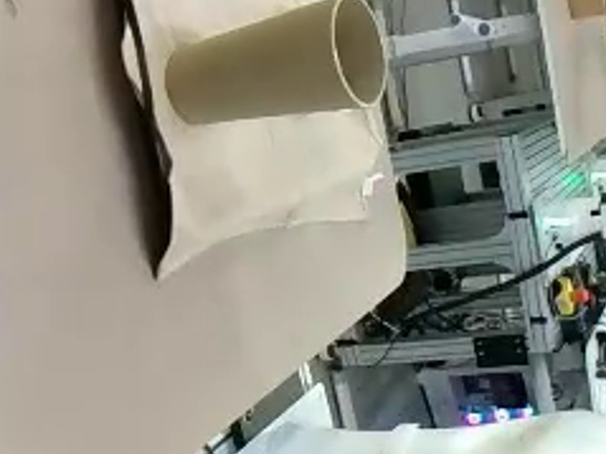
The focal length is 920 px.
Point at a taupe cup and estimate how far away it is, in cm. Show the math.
Pixel: (315, 59)
Endpoints: (261, 21), (290, 113)
Apparent size = √((290 − 261)² + (113 − 21)²) = 96 px
Physical size ≈ 7.3 cm
Distance = focal length × physical size / apparent size = 920 × 7.3 / 96 = 70.0 cm
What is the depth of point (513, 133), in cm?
247.0
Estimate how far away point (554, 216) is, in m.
2.58
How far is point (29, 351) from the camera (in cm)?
55.1
